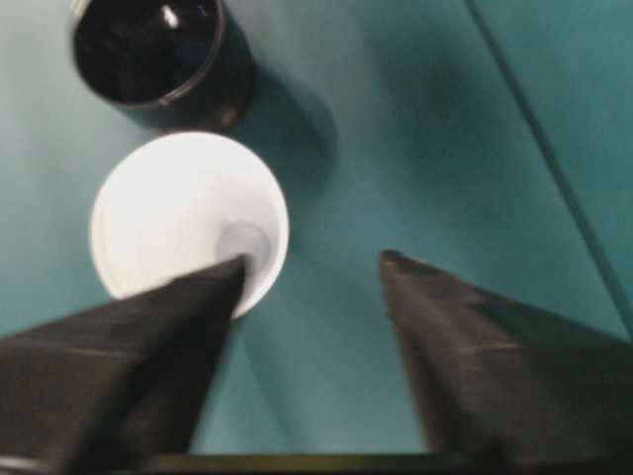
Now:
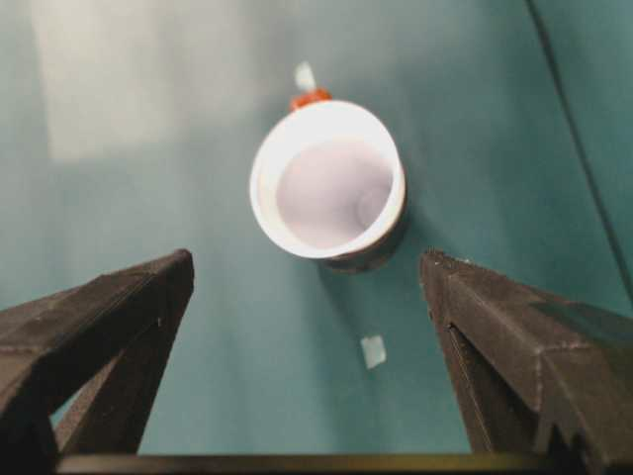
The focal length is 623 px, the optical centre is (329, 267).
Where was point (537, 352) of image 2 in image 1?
on the gripper
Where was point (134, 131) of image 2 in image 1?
out of view
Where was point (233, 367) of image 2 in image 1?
[86, 282]
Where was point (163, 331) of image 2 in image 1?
on the gripper
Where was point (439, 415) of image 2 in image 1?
[330, 294]
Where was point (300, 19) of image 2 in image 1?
out of view
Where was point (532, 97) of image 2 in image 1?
out of view
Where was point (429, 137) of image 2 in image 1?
out of view
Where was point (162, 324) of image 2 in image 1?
on the gripper
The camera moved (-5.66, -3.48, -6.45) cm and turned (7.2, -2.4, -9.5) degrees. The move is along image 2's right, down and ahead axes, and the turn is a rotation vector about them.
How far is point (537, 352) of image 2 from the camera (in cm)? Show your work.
In image 1: it moves with the camera, so can't triangulate
Estimated depth ≈ 6.9 cm
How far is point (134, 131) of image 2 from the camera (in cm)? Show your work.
In image 1: out of view, so can't triangulate
Estimated depth ≈ 44.5 cm
